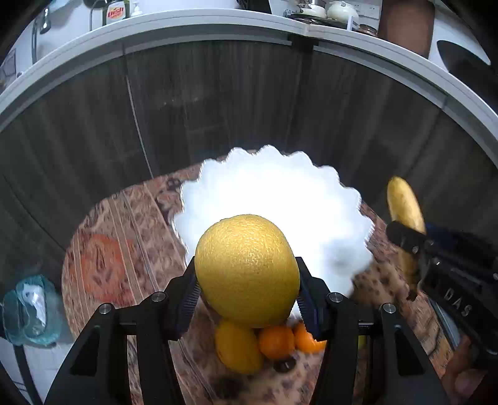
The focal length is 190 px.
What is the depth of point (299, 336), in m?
0.184
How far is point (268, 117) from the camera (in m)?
0.511
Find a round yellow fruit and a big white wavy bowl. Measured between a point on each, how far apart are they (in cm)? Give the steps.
Round yellow fruit: pixel (246, 266), depth ≈ 7.7 cm
Big white wavy bowl: pixel (303, 197), depth ≈ 33.4 cm
Gap in the image plane ≈ 11.3 cm
Depth gap = 33.4 − 7.7 = 25.7 cm
Total distance = √(gap in the image plane² + depth gap²) = √(11.3² + 25.7²) = 28.1 cm
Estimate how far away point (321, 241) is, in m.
0.288
